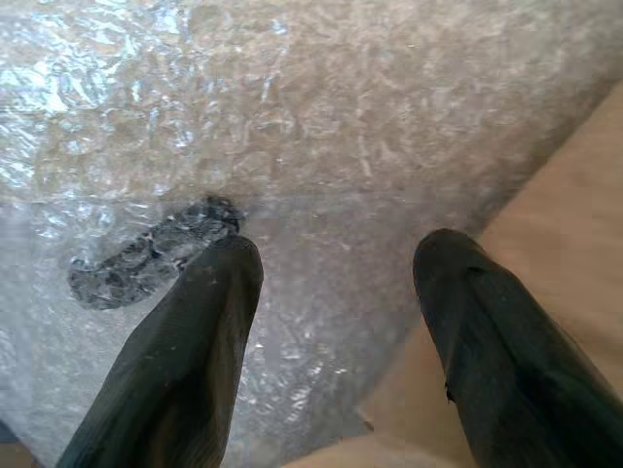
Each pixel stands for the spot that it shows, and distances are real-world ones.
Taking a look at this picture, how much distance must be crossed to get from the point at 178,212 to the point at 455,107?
3.10 inches

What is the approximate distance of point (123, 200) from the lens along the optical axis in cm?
10.2

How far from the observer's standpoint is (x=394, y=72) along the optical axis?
9.8 centimetres

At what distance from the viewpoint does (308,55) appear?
9.2 centimetres

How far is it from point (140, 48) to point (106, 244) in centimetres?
5.3

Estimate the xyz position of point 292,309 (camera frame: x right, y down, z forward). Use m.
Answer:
(-0.007, 0.026, 0.131)

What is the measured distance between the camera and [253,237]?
113 millimetres

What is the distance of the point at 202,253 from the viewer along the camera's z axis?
0.297ft

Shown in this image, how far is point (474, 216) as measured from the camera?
0.12 m

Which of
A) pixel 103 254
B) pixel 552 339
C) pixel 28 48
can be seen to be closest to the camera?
pixel 552 339

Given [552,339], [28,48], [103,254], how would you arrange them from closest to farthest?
[552,339], [28,48], [103,254]

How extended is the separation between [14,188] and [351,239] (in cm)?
8.9

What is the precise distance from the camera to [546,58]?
103mm

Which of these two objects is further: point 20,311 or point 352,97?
point 20,311

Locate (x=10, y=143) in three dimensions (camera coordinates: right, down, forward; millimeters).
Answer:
(-71, -20, 92)

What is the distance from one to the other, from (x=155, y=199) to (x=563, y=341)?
94mm

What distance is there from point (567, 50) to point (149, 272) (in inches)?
5.03

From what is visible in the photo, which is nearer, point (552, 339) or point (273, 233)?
point (552, 339)

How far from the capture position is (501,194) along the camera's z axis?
118 millimetres

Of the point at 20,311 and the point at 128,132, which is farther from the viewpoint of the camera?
the point at 20,311

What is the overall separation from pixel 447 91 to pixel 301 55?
0.129 ft

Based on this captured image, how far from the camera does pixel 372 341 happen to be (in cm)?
14.4

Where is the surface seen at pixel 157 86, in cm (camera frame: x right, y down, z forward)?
(-3.6, -3.3, 9.0)
